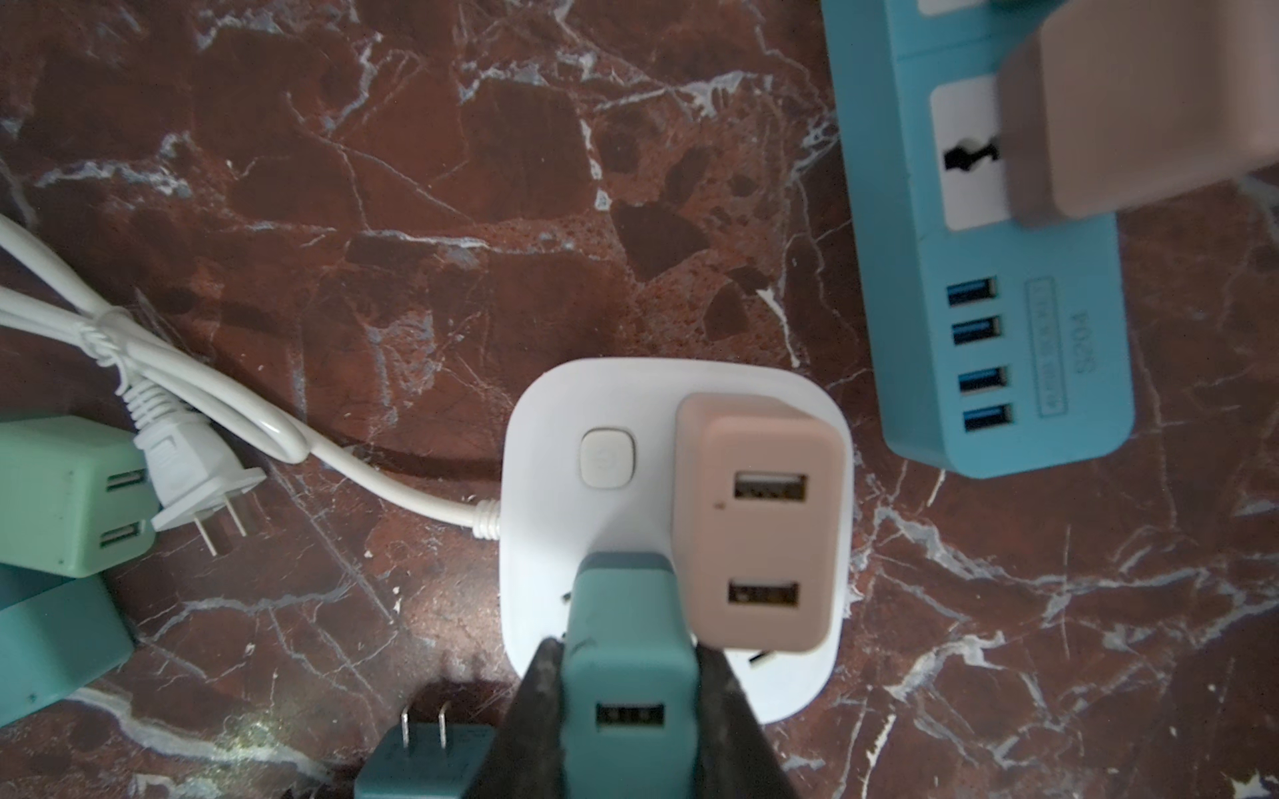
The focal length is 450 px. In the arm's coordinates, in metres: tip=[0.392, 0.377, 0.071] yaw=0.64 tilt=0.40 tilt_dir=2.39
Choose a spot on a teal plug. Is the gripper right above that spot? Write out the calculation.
Teal plug: pixel (627, 664)
Spot straight below the gripper: (617, 660)
Gap right in the image ≈ 0.003 m
Gap up in the image ≈ 0.010 m
Image right, in the arm's axes = (cos(yaw), sin(yaw)) = (cos(0.64), sin(0.64)) = (0.802, 0.597)
Image up, in the arm's axes = (-sin(yaw), cos(yaw)) = (-0.597, 0.802)
Move = gap right · image right + gap up · image up = 0.003 · (0.802, 0.597) + 0.010 · (-0.597, 0.802) = (-0.004, 0.010) m
New position = tip + move = (0.392, 0.377) + (-0.004, 0.010) = (0.388, 0.387) m
Distance to move = √((-0.004)² + 0.010²) = 0.011 m
Lined up (within 0.02 m)? 0.011 < 0.02, so yes
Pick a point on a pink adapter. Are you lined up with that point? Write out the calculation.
Pink adapter: pixel (761, 527)
Spot straight below the gripper: (617, 660)
Gap right in the image ≈ 0.026 m
Gap up in the image ≈ 0.032 m
Image right, in the arm's axes = (cos(yaw), sin(yaw)) = (cos(0.64), sin(0.64)) = (0.802, 0.597)
Image up, in the arm's axes = (-sin(yaw), cos(yaw)) = (-0.597, 0.802)
Move = gap right · image right + gap up · image up = 0.026 · (0.802, 0.597) + 0.032 · (-0.597, 0.802) = (0.002, 0.041) m
New position = tip + move = (0.392, 0.377) + (0.002, 0.041) = (0.394, 0.418) m
Distance to move = √(0.002² + 0.041²) = 0.041 m
Lined up (within 0.02 m)? 0.041 ≥ 0.02, so no
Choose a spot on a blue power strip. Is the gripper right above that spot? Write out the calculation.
Blue power strip: pixel (1003, 311)
Spot straight below the gripper: (617, 660)
Gap right in the image ≈ 0.098 m
Gap up in the image ≈ 0.070 m
Image right, in the arm's axes = (cos(yaw), sin(yaw)) = (cos(0.64), sin(0.64)) = (0.802, 0.597)
Image up, in the arm's axes = (-sin(yaw), cos(yaw)) = (-0.597, 0.802)
Move = gap right · image right + gap up · image up = 0.098 · (0.802, 0.597) + 0.070 · (-0.597, 0.802) = (0.037, 0.115) m
New position = tip + move = (0.392, 0.377) + (0.037, 0.115) = (0.429, 0.492) m
Distance to move = √(0.037² + 0.115²) = 0.121 m
Lined up (within 0.02 m)? 0.121 ≥ 0.02, so no
